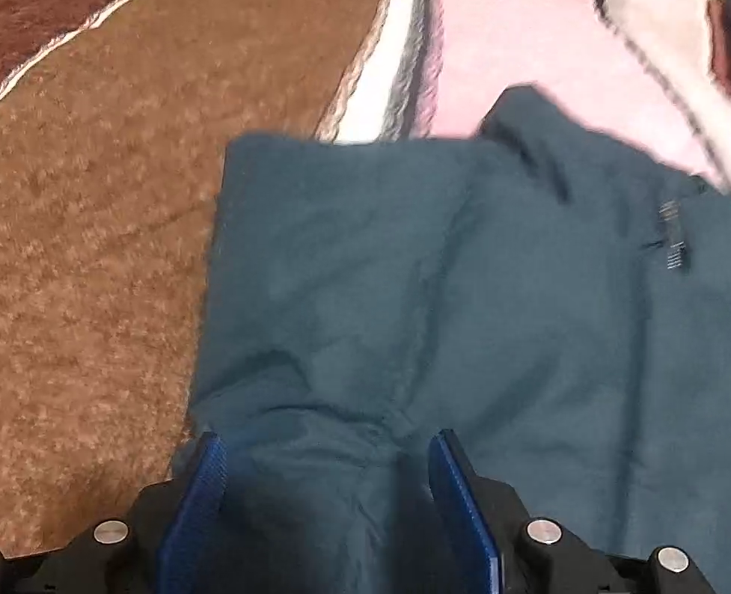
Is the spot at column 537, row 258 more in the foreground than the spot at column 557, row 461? No.
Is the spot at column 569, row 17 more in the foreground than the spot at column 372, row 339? No.
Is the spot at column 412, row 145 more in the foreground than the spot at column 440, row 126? Yes.
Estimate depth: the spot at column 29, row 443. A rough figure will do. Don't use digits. Thirteen centimetres.
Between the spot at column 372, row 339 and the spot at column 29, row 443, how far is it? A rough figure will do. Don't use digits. Thirteen centimetres.
